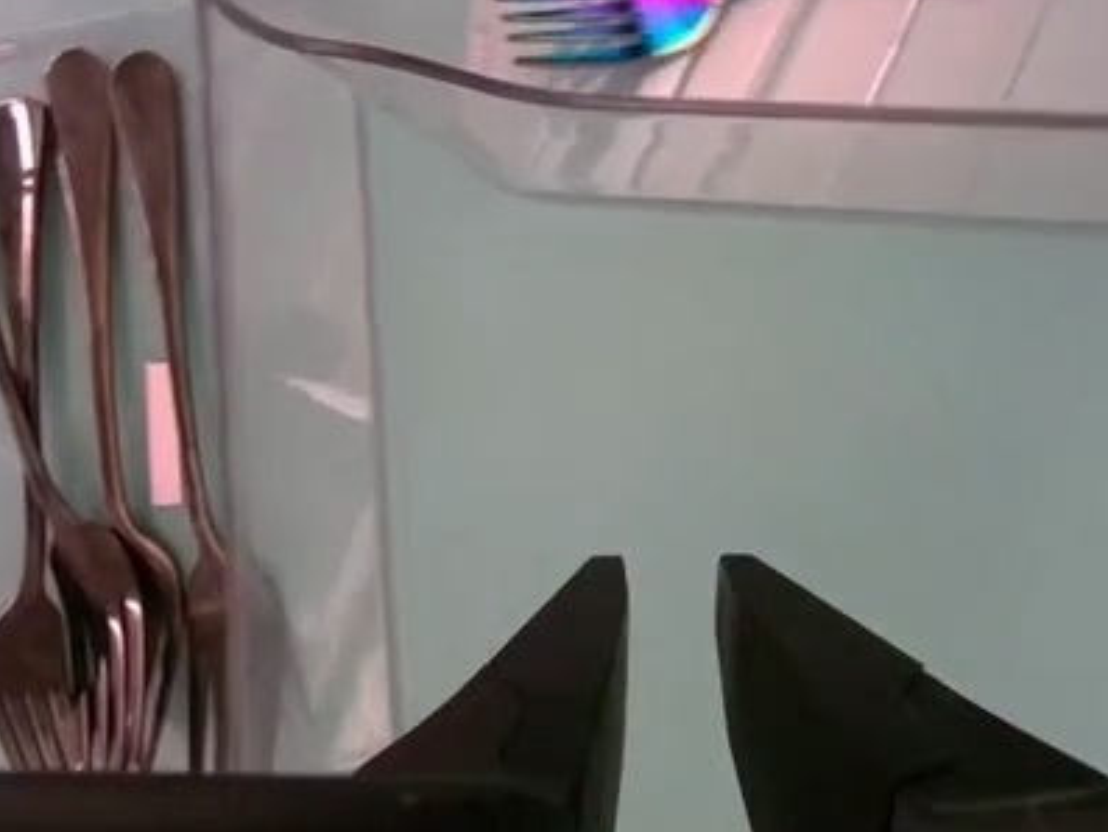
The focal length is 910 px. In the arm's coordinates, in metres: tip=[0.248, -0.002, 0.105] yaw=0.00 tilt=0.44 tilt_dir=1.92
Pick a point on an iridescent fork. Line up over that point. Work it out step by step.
Iridescent fork: at (646, 1)
Where the gripper would land: (701, 540)
Offset right in the picture ≈ -0.011 m
Offset up in the picture ≈ 0.133 m
Picture right, in the arm's axes = (cos(yaw), sin(yaw)) = (cos(0.00), sin(0.00)) = (1.000, 0.000)
Picture up, in the arm's axes = (-sin(yaw), cos(yaw)) = (0.000, 1.000)
Move = offset right · picture right + offset up · picture up = -0.011 · (1.000, 0.000) + 0.133 · (0.000, 1.000) = (-0.011, 0.133) m
Goal = tip + move = (0.248, -0.002) + (-0.011, 0.133) = (0.237, 0.131) m
Distance to move = √((-0.011)² + 0.133²) = 0.133 m
Lined up already (within 0.02 m)? 0.133 ≥ 0.02, so no
